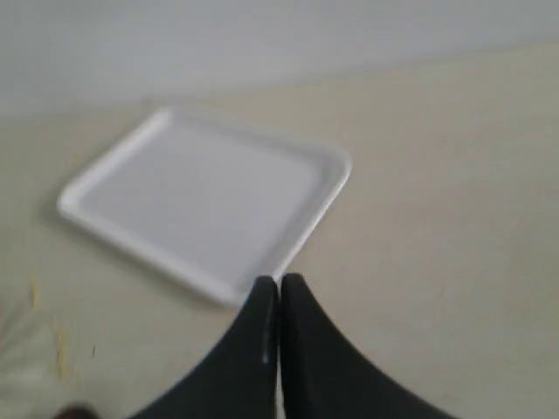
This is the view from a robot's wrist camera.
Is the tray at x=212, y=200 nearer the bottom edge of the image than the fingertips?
No.

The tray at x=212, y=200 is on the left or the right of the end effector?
Confirmed: left.

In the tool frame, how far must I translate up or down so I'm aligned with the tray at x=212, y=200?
Go 0.081 meters down.

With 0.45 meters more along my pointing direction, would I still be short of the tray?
No

